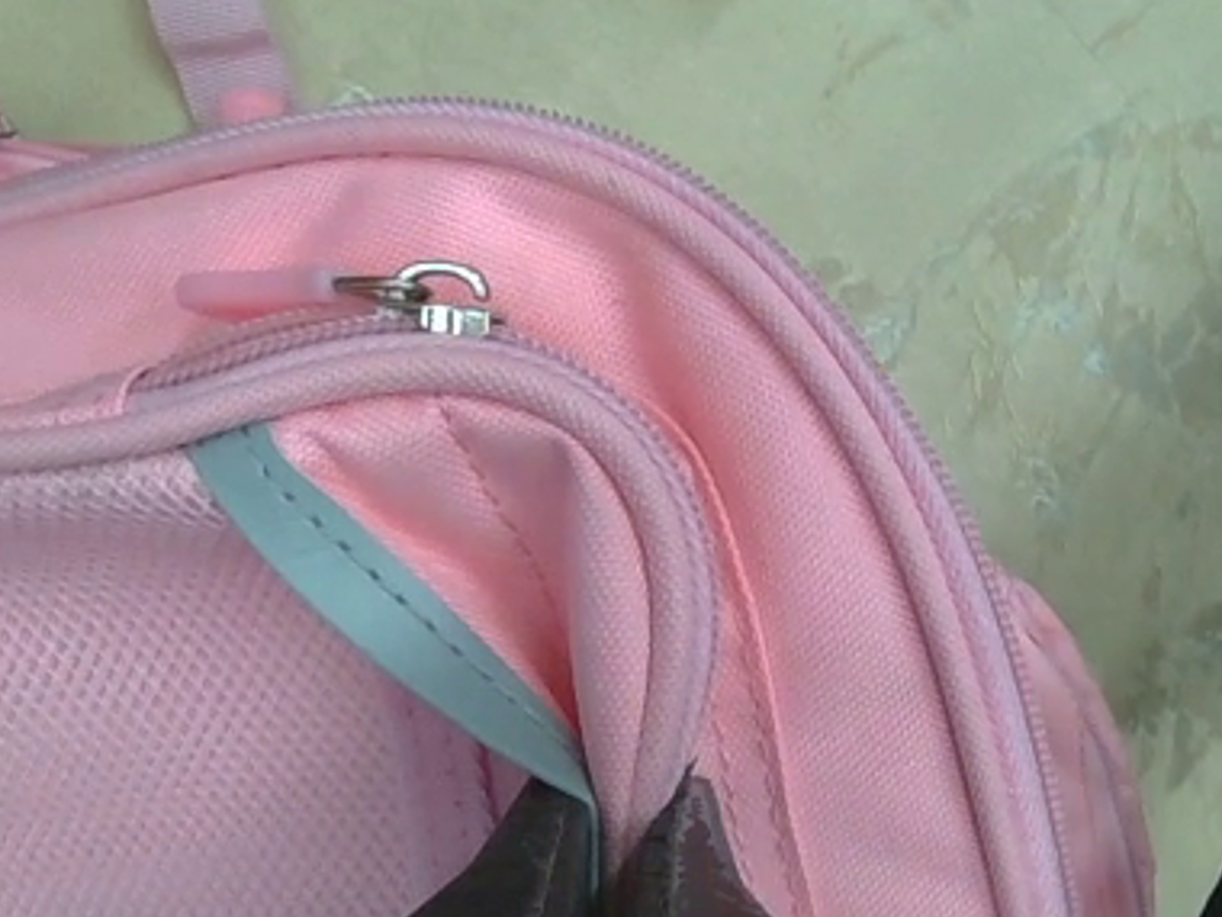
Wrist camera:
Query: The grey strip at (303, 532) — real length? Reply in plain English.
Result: I make the grey strip at (303, 532) about 55 millimetres.
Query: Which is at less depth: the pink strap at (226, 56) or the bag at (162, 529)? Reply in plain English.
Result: I'd say the bag.
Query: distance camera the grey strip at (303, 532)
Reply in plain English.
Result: About 131 millimetres from the camera.
